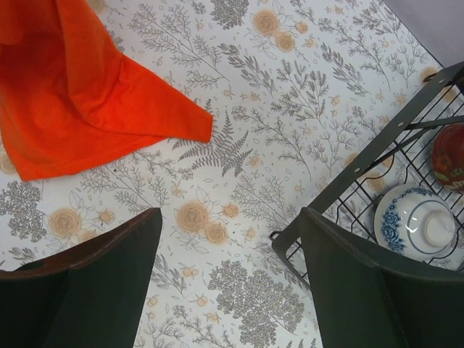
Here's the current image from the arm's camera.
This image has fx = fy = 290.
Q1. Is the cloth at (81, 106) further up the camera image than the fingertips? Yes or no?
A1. Yes.

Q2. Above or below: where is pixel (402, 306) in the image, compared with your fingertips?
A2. In the image, pixel (402, 306) is below the fingertips.

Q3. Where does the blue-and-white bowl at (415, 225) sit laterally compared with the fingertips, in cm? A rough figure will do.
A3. Roughly 25 cm to the right.

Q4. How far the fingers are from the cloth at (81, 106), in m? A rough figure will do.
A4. About 0.30 m.

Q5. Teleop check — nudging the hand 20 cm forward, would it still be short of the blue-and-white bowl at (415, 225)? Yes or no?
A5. No

